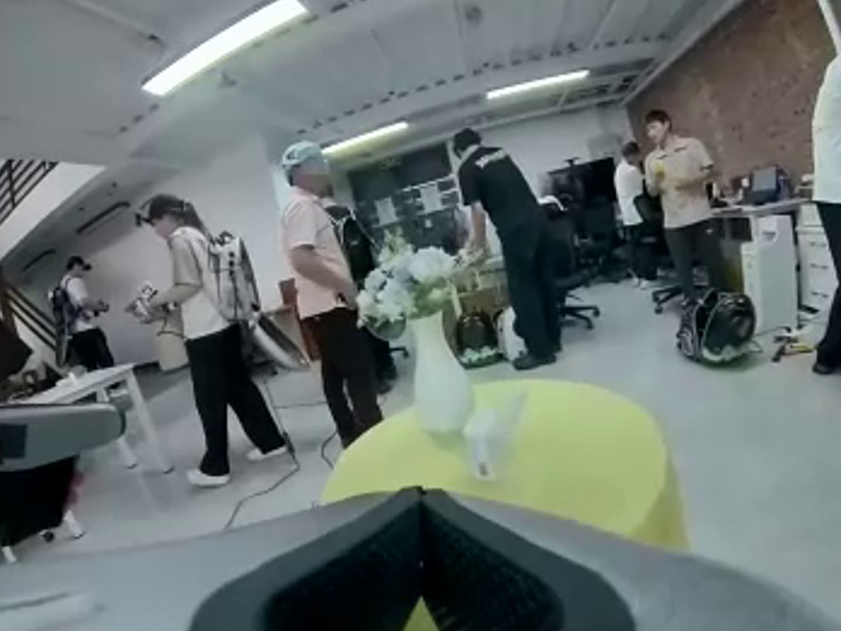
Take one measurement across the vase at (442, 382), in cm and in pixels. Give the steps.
True size ≈ 18.4 cm
Endpoints: (441, 315), (444, 431)
Size in the image = √((444 - 441)² + (431 - 315)²) = 116 px
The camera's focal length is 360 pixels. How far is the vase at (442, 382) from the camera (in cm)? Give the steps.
Depth = focal length × true size / size in the image = 360 × 18.4 / 116 = 57.1 cm
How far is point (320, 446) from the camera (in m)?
2.043
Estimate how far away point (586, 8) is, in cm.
267.2
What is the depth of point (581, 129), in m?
4.762
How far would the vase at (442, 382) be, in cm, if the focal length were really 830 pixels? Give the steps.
Depth = focal length × true size / size in the image = 830 × 18.4 / 116 = 131.7 cm
